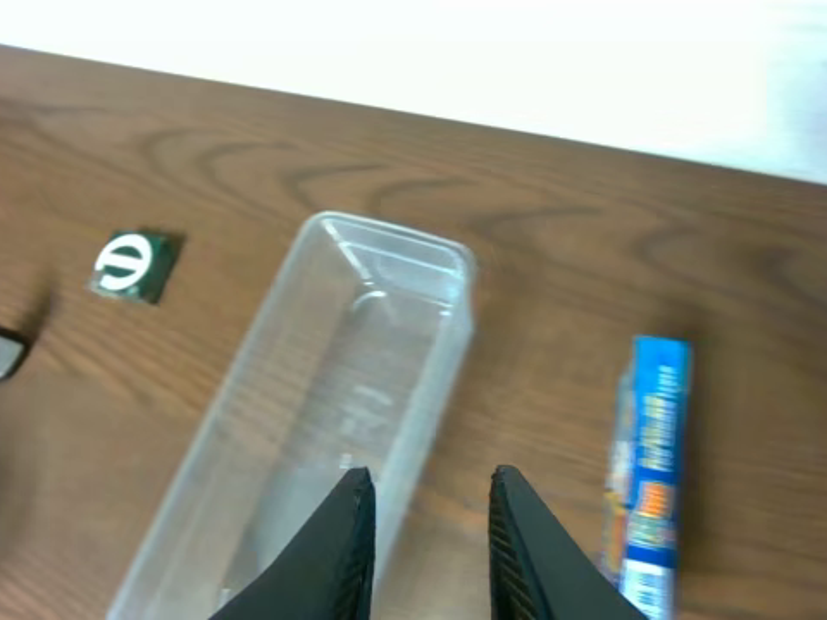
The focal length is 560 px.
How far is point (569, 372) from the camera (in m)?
0.427
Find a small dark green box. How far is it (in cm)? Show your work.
Location: (135, 260)
Edges: (97, 259), (169, 270)
Apparent span = √((169 − 97)² + (270 − 259)²) = 73 px
Real span ≈ 6.8 cm
Distance = focal length × real span ÷ apparent span = 560 × 6.8 ÷ 73 = 52.2 cm
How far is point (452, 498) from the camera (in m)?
0.410
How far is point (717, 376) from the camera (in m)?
0.405
